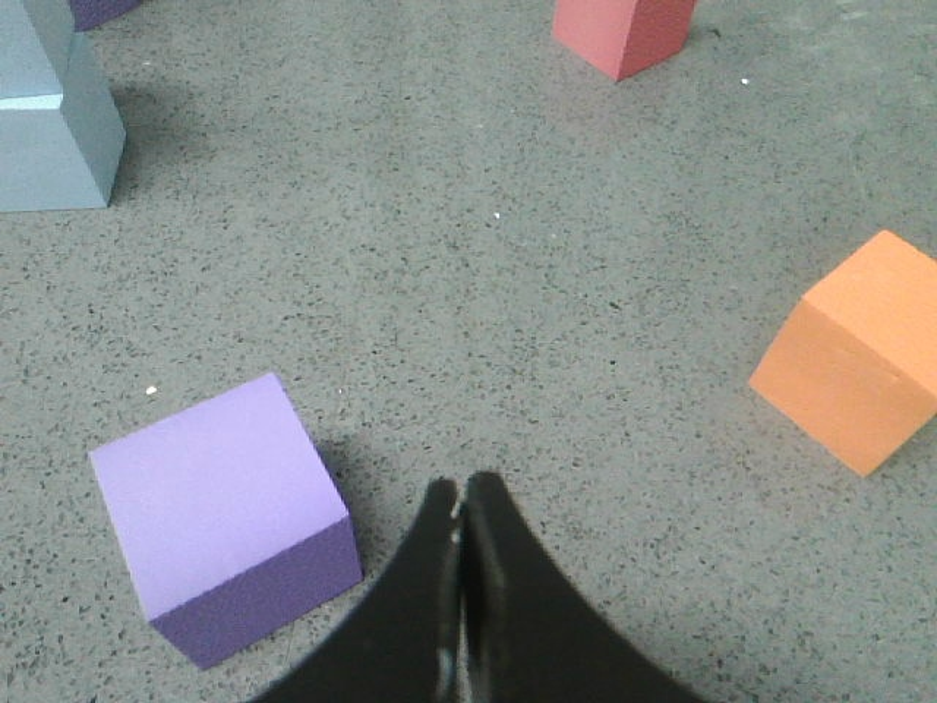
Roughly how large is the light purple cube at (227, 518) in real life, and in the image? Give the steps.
Actual size ≈ 8.2 cm
Edge pixels: (180, 411), (276, 630)
Size in pixels = sqrt((276 - 180)^2 + (630 - 411)^2) = 239 px
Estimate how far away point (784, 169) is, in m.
0.413
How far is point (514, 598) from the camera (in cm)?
7.8
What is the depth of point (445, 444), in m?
0.299
